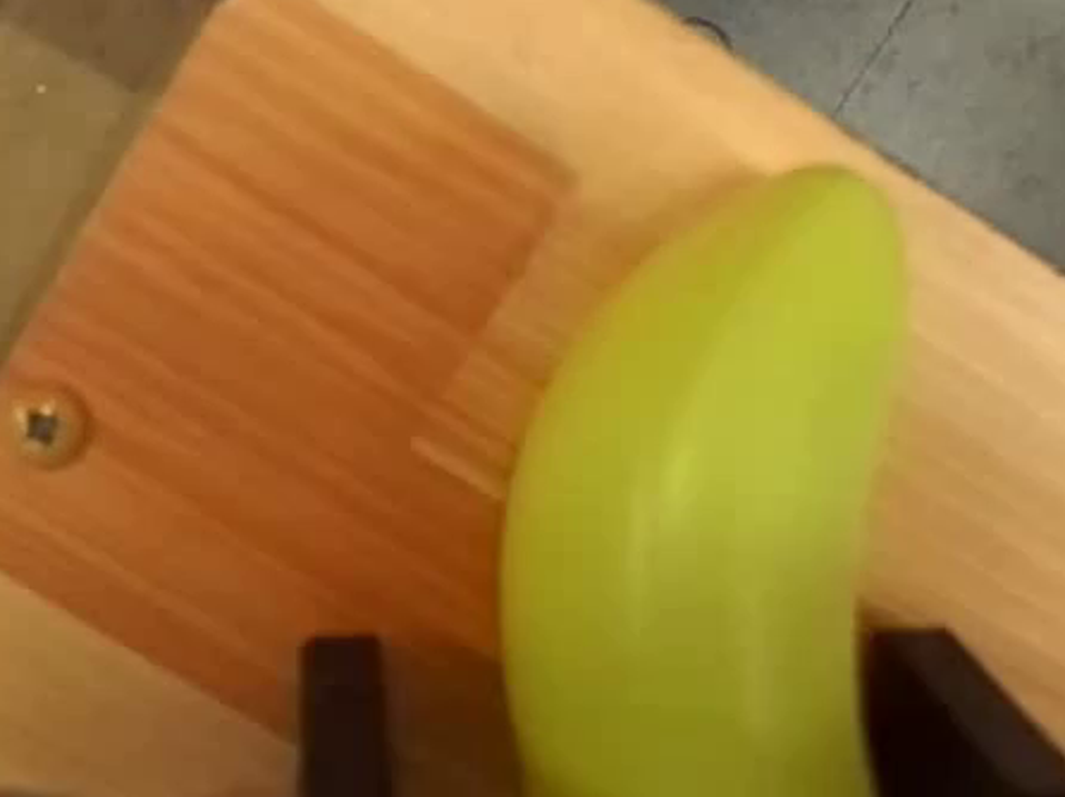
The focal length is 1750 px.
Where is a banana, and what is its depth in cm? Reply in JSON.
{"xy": [700, 623], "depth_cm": 15.7}
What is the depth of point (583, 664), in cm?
16.3
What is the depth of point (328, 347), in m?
0.187
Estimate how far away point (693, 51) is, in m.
0.179
